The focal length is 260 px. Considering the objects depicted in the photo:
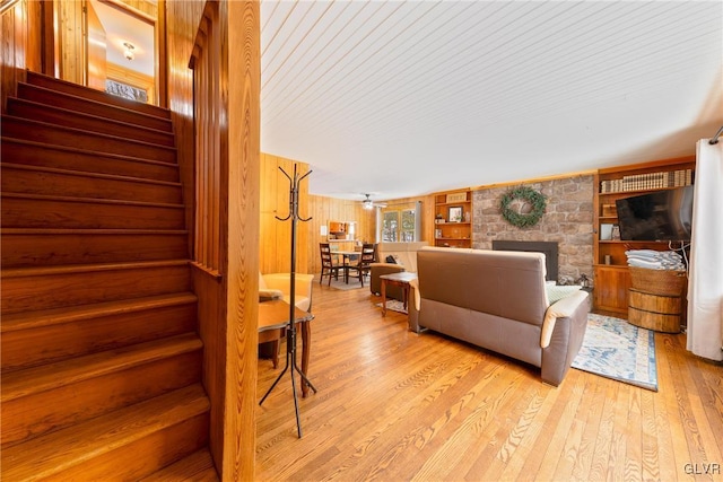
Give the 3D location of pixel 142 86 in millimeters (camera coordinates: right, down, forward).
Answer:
(-4136, -2928, 4965)

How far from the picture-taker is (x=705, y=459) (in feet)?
4.75

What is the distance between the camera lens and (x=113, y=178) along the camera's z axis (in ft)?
5.99

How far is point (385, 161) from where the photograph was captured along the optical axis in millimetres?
4441

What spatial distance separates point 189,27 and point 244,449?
98.3 inches

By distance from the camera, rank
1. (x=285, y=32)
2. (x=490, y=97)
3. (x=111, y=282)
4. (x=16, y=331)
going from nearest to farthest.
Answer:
(x=16, y=331) < (x=111, y=282) < (x=285, y=32) < (x=490, y=97)

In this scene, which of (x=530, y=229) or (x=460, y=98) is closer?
(x=460, y=98)

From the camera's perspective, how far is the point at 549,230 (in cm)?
520

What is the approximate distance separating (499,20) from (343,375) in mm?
2705

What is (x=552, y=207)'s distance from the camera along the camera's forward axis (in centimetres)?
515

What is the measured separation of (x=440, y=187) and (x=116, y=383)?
654 cm

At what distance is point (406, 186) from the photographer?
6504mm

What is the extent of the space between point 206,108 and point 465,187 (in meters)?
6.17

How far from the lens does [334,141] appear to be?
3561 millimetres

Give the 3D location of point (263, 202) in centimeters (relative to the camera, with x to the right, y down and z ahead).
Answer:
(-158, -62, 424)

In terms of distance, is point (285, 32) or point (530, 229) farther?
point (530, 229)

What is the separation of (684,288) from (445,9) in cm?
465

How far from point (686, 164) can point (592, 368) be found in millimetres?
3949

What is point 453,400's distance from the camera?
1.93 m

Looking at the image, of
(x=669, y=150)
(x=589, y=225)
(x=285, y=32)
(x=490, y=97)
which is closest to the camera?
(x=285, y=32)

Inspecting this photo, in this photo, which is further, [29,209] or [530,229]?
[530,229]

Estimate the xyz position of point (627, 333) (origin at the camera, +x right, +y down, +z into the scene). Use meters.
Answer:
(3.34, 1.16, 3.30)

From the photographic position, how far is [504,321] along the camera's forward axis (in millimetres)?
2467
